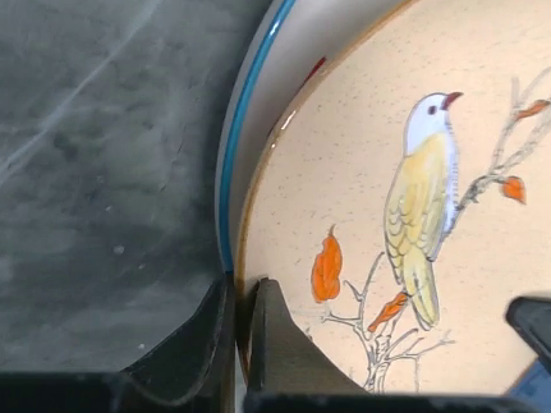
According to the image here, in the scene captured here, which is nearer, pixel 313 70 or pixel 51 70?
pixel 51 70

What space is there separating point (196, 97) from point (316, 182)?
45 mm

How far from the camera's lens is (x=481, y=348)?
242mm

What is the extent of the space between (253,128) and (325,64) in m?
0.032

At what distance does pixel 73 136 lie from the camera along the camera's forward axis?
139mm

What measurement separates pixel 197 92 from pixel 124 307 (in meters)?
0.078

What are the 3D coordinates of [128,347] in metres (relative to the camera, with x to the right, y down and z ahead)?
(-0.054, 0.052, 0.182)

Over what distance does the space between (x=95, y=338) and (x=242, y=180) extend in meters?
0.077

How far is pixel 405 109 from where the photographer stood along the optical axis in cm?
16.6

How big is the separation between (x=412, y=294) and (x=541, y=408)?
0.420 metres

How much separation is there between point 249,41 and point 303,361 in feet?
0.353

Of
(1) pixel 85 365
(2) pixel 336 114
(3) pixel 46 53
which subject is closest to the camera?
(3) pixel 46 53

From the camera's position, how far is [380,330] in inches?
7.84

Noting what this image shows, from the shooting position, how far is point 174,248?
17.5cm

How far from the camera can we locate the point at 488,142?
0.193m

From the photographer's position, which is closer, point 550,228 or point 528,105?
point 528,105

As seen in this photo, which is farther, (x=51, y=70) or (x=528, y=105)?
(x=528, y=105)

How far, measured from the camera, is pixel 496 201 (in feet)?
0.690

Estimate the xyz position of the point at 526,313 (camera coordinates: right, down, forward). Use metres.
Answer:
(0.123, 0.053, 0.244)

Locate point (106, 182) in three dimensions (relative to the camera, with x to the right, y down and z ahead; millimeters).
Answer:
(-51, -7, 150)

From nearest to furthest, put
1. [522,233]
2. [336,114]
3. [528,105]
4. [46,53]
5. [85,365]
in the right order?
[46,53]
[336,114]
[85,365]
[528,105]
[522,233]

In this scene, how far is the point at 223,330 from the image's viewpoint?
0.099 meters

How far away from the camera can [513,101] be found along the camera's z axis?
18.9 centimetres
